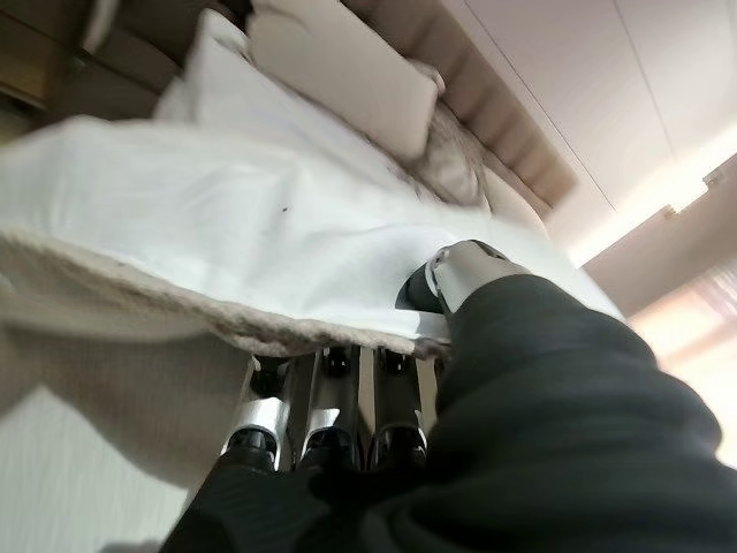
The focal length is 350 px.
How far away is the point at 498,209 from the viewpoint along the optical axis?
1.432 meters
